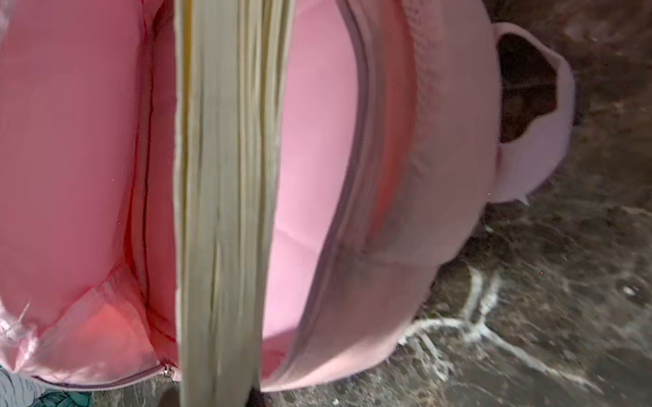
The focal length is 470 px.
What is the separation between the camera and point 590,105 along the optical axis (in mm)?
210

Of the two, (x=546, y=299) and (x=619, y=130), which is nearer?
(x=619, y=130)

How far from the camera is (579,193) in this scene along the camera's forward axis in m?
0.214

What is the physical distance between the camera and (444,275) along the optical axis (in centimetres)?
25.8

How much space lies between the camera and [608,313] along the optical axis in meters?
0.209

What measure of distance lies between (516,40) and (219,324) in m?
0.200

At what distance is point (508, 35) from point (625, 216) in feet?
0.271

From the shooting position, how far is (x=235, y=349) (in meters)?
0.080

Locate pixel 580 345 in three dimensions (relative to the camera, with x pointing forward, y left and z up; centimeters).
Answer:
(21.6, -9.0, -4.8)

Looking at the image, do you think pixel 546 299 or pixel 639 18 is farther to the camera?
pixel 546 299

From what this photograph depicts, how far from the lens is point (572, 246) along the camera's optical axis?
8.53 inches

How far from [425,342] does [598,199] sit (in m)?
0.102

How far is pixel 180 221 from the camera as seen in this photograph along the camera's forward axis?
0.244 ft

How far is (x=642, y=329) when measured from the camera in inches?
7.96

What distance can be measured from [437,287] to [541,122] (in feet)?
0.287

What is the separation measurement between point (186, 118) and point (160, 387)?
0.523 meters

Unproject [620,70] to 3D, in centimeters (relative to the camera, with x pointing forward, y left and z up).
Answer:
(20.3, -10.4, 4.8)

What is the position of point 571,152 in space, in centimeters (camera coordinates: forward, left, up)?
(21.6, -9.2, 2.1)

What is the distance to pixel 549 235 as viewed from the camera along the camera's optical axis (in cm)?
22.3

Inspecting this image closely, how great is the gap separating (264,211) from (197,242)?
0.039ft
